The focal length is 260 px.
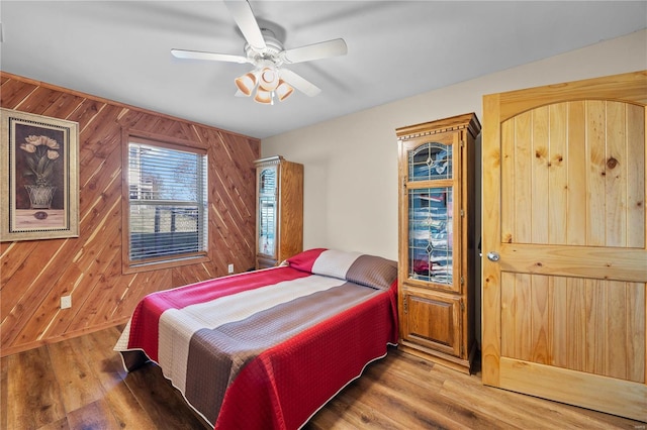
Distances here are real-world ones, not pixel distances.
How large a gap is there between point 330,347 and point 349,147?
2.32m

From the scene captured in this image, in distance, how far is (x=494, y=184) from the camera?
5.85 ft

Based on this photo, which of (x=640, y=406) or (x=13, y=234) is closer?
(x=640, y=406)

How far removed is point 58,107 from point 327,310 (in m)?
3.15

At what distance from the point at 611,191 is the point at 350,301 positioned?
1762mm

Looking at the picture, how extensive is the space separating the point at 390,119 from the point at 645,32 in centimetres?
180

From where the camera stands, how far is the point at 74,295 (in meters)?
2.57

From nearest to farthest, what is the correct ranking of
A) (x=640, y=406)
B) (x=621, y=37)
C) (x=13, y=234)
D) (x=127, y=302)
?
(x=640, y=406), (x=621, y=37), (x=13, y=234), (x=127, y=302)

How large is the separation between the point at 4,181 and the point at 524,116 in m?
4.09

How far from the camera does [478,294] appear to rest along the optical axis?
7.57 feet

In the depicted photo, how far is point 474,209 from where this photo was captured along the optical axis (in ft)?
7.52

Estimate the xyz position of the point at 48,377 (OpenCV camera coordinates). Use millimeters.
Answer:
(-2055, 1210, 1921)

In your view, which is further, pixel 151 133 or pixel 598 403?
pixel 151 133

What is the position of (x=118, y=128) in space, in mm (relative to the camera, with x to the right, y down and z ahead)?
(-2253, -951, 2834)

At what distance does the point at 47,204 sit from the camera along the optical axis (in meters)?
2.40

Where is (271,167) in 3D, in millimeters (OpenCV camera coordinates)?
(-716, -660, 3541)

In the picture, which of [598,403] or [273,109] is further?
[273,109]

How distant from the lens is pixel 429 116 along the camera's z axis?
2.58m

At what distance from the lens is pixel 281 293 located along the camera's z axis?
84.8 inches

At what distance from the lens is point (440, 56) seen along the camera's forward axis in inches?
78.1

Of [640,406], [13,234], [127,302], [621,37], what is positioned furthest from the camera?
[127,302]

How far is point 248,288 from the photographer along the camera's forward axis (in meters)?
2.25

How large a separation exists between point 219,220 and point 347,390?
109 inches
